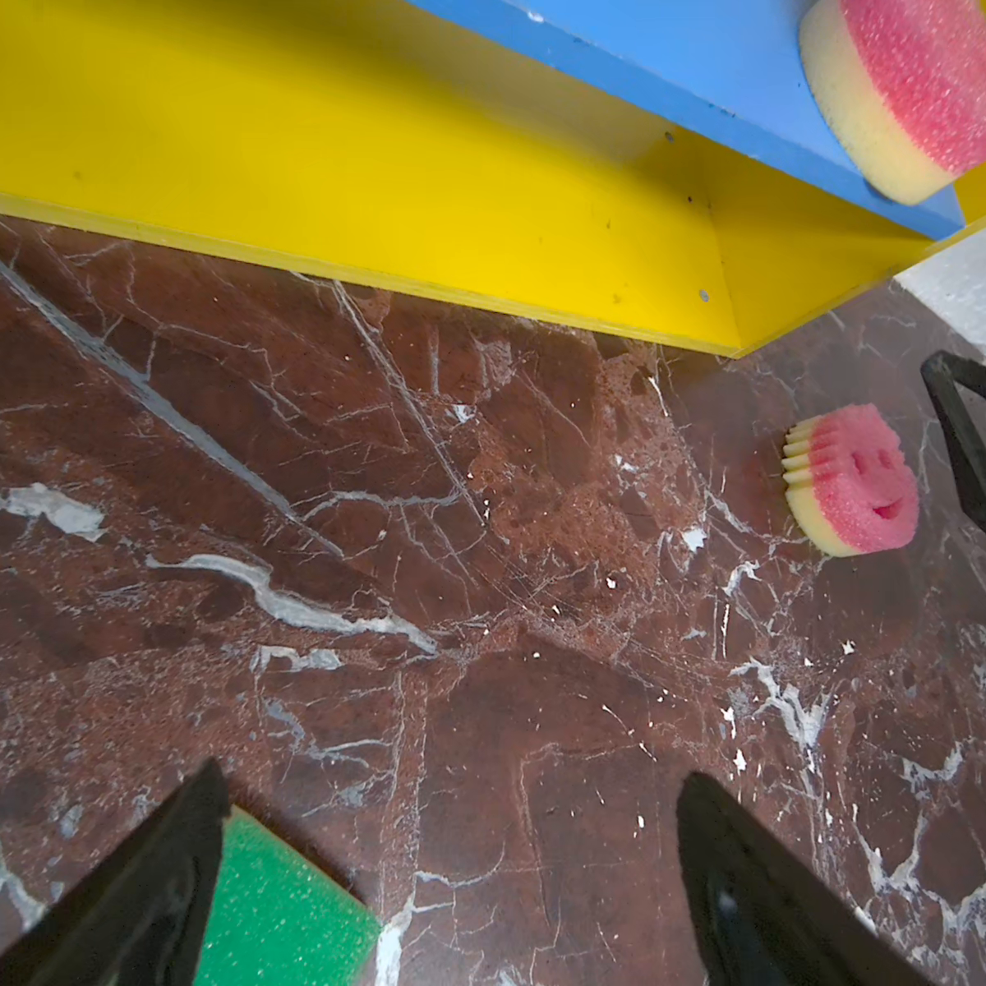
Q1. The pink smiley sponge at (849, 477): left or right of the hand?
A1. right

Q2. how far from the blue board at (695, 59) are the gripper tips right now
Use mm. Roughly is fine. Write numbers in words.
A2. two hundred forty-eight millimetres

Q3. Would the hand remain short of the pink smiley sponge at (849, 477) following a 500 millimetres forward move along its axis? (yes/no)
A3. no

